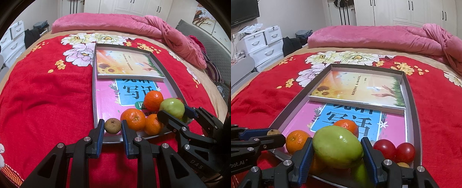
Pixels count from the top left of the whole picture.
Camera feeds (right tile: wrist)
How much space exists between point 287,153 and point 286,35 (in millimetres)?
2259

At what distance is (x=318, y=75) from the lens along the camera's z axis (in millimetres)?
298

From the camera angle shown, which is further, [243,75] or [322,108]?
[243,75]

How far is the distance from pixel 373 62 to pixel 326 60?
185 millimetres

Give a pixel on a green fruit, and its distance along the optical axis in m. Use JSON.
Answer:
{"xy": [337, 149], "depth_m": 0.086}

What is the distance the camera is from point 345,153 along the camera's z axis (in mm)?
84

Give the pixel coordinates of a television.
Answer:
[233, 20]

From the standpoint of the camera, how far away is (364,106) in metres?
0.222

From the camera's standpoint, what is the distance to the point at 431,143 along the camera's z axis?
0.142m

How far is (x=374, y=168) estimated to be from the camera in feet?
0.218

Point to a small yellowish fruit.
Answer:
(403, 165)

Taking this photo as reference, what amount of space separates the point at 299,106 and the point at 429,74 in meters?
0.400

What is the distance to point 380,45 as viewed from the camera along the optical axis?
0.611 m

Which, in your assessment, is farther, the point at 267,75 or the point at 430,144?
the point at 267,75

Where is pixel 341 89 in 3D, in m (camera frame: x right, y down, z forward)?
(-0.011, -0.010, 0.267)

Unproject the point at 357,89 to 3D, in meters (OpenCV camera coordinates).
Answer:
(0.025, -0.012, 0.269)

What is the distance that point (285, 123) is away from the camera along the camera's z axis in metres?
0.190

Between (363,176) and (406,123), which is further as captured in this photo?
(406,123)

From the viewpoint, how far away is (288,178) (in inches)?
2.06

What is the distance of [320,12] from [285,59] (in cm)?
285.3
